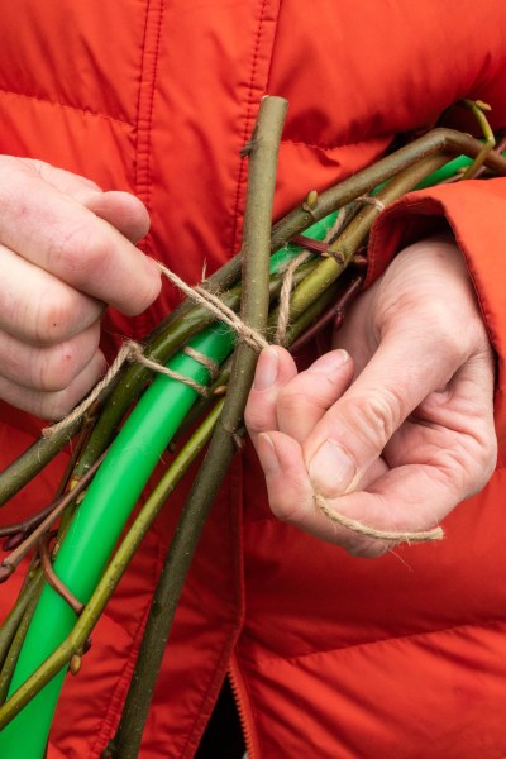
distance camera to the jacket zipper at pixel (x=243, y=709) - 422 mm.
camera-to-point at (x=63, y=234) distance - 311 mm.
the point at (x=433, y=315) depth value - 323 mm.
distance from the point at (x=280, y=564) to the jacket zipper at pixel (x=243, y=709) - 65 mm.
